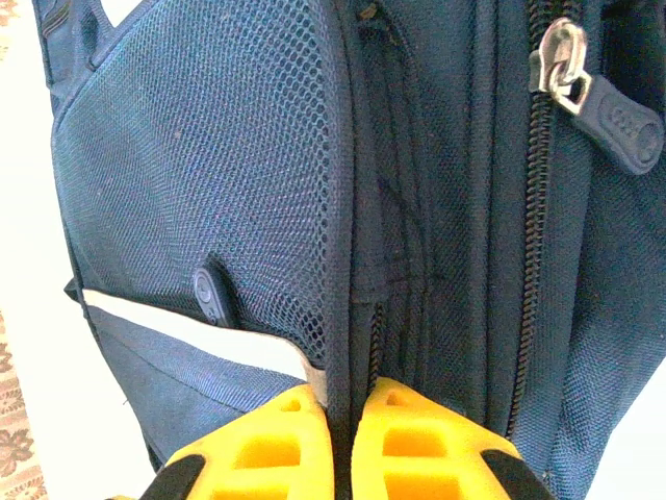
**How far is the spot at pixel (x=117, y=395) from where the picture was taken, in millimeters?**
It's about 400 mm away.

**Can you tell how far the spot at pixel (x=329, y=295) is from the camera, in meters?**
It's roughly 0.079 m from the lens.

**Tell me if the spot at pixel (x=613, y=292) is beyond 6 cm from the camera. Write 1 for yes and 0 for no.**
1

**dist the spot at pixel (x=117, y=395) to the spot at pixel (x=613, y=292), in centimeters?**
43.4 cm or so.

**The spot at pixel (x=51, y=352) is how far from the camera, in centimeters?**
49.5 cm, roughly.

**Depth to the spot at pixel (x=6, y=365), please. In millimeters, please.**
Estimated at 643 mm.

